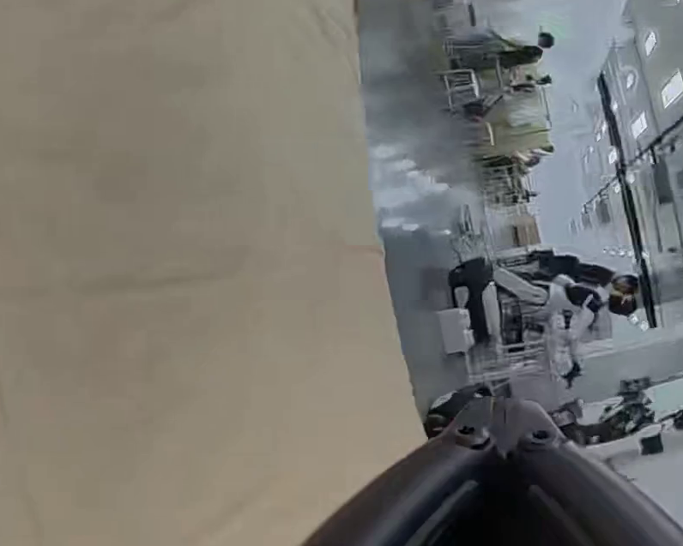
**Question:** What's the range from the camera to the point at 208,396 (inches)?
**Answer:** ~16.1 inches

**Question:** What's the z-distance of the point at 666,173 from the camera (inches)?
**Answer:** ~247.2 inches

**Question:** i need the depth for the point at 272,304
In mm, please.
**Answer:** ~535 millimetres

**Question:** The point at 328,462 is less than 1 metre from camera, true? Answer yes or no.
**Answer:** yes

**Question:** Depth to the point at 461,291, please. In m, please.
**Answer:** ~3.865 metres

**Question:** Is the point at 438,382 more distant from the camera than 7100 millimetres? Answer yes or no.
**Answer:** no

